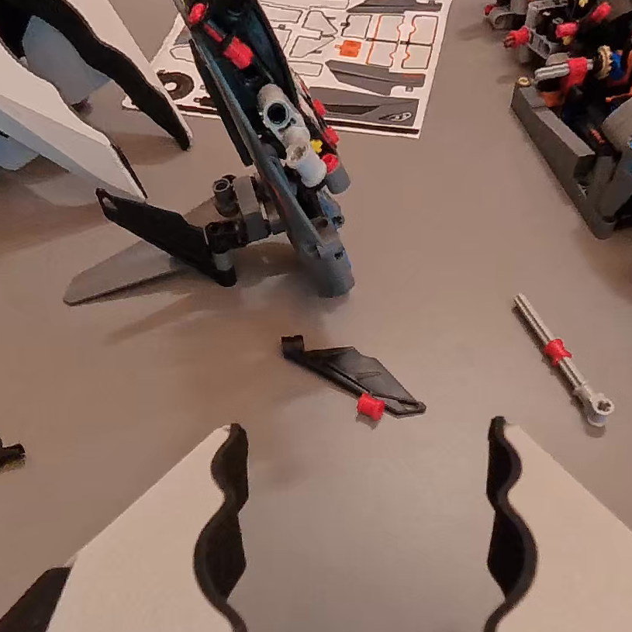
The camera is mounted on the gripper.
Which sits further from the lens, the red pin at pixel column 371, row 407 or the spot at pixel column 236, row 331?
spot at pixel column 236, row 331

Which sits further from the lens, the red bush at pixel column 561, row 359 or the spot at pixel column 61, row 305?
spot at pixel column 61, row 305

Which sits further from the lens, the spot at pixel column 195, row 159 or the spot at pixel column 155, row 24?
spot at pixel column 155, row 24

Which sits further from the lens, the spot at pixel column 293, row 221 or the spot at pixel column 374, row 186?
spot at pixel column 374, row 186

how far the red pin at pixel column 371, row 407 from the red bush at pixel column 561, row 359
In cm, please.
7.2

